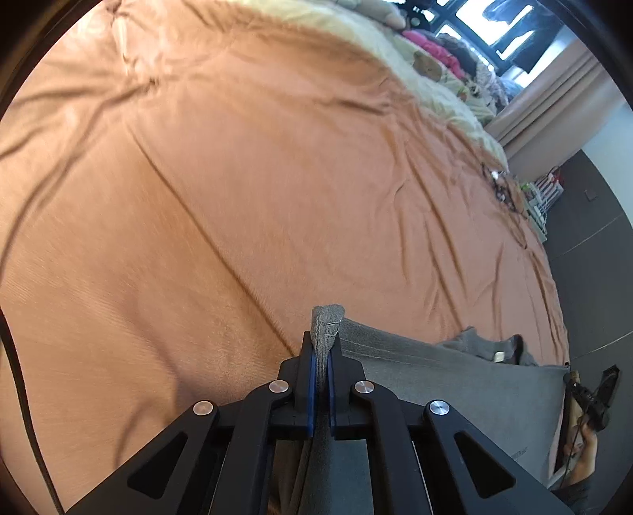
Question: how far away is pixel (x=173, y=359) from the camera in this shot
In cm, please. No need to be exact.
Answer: 11 centimeters

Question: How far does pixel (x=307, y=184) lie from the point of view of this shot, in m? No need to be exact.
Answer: 0.21 meters

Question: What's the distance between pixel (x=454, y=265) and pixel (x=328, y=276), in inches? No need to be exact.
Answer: 7 inches

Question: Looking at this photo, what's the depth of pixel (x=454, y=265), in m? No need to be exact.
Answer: 0.27 meters

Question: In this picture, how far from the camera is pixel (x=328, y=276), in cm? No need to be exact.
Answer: 18 centimeters

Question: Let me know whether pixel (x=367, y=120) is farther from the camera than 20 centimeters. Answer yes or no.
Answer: yes

